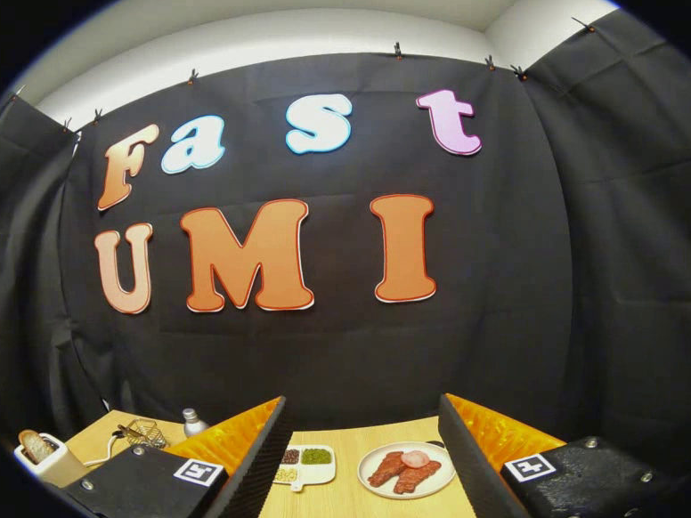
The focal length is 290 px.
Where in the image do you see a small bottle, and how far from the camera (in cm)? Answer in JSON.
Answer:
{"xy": [194, 421], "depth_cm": 44.5}

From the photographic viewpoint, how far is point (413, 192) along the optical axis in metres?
0.756

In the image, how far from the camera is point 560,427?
632 millimetres

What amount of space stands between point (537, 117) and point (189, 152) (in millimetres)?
1150

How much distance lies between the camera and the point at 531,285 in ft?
2.348

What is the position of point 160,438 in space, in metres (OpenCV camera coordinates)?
(-0.521, 0.537, 0.524)

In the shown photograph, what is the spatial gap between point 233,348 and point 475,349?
26.92 inches

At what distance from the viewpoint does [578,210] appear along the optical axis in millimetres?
665

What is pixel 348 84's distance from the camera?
782 millimetres

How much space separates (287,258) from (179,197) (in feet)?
1.389

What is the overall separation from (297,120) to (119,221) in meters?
0.712

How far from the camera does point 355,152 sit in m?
0.766

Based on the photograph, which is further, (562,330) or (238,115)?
(238,115)

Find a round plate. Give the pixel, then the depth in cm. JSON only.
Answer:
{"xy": [407, 470], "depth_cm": 42.2}

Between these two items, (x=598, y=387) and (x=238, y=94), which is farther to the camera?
(x=238, y=94)

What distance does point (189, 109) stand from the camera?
0.800 metres

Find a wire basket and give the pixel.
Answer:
(144, 432)

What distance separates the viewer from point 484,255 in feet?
2.438

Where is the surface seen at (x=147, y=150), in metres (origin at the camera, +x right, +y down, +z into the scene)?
(-0.711, -0.458, 0.800)
